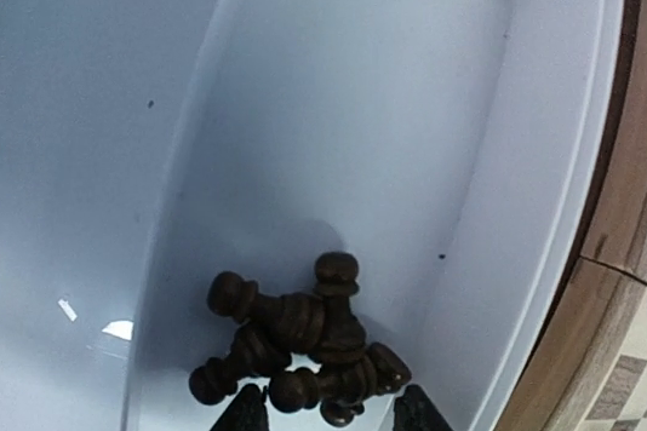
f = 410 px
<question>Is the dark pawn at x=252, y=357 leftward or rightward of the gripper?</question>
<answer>Left.</answer>
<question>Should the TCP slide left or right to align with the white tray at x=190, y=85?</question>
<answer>Left.</answer>
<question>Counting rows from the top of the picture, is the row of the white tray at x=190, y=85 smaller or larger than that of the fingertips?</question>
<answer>Smaller.</answer>
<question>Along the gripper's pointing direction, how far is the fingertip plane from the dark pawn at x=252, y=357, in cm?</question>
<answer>0.5 centimeters.</answer>
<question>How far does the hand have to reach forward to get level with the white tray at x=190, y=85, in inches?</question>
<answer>1.2 inches.</answer>
